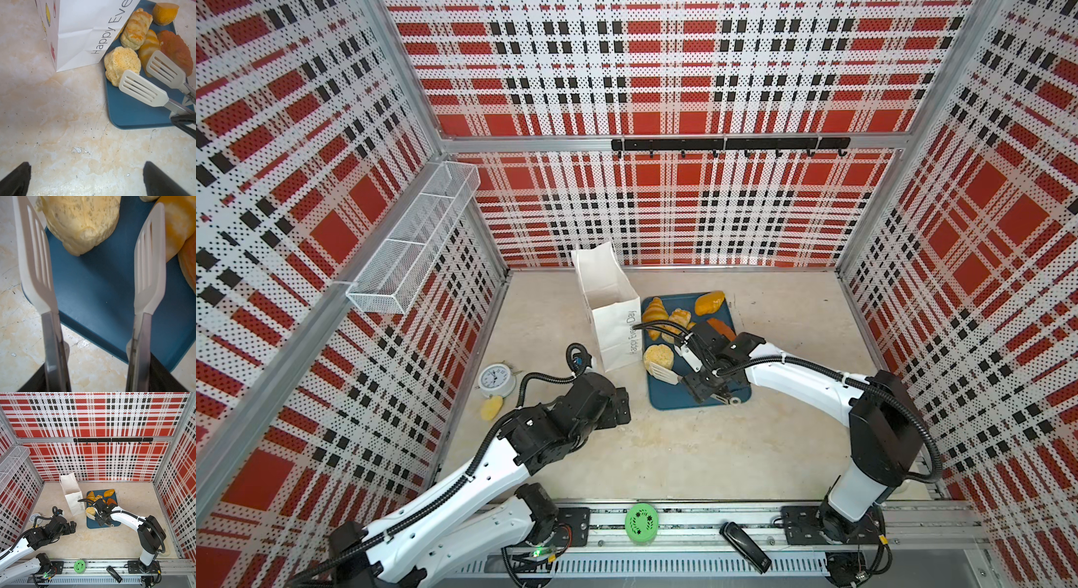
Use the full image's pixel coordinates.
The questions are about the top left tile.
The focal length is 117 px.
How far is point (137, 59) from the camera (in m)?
0.268
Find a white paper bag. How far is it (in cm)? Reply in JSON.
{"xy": [85, 26], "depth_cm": 16.6}
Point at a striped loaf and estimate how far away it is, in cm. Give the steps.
Position in the image: (149, 46)
Opposite edges: (143, 69), (154, 32)
Size in the image = √((154 - 143)² + (69 - 32)²) = 39 px
Real size ≈ 10.4 cm
Depth = focal length · real size / size in the image = 117 · 10.4 / 39 = 31.2 cm
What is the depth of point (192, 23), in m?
0.448
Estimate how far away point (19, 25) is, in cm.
26.6
